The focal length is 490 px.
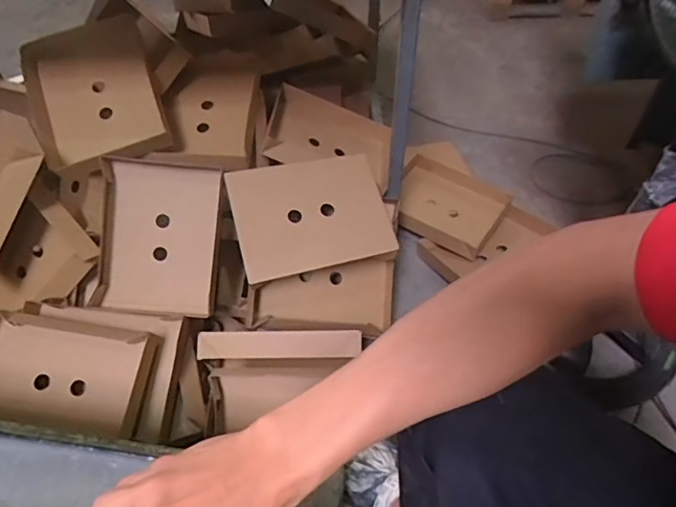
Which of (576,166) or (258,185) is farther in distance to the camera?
(576,166)

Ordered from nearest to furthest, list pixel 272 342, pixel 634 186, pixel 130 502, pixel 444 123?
pixel 130 502 → pixel 272 342 → pixel 634 186 → pixel 444 123

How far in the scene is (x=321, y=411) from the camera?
310mm

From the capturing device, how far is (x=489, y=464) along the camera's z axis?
33.2 centimetres

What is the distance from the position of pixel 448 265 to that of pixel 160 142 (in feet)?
2.528

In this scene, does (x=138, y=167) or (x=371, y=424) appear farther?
(x=138, y=167)

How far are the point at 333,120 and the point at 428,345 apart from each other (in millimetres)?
1104

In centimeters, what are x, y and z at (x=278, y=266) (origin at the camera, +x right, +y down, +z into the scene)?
(-11.9, 2.6, 98.8)

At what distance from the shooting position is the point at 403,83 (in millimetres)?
1001

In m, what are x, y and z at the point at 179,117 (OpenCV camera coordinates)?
(-0.371, -0.318, 1.149)

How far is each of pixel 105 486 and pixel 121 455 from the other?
40 mm

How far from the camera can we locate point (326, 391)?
316 mm

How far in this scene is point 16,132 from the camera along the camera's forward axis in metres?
0.991

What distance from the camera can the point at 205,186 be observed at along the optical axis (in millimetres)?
1039

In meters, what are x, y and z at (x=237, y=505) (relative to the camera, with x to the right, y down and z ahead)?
(-0.059, 0.149, 0.291)

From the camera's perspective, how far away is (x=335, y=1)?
1.448 meters

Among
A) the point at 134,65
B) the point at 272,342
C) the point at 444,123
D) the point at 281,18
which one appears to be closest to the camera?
the point at 272,342

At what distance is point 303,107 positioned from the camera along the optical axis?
1305mm

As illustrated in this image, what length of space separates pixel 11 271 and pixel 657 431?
151.1 centimetres

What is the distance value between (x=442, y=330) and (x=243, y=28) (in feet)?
3.985

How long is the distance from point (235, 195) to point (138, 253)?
0.254 meters

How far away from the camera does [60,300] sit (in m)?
1.083

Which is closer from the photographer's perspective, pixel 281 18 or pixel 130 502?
pixel 130 502
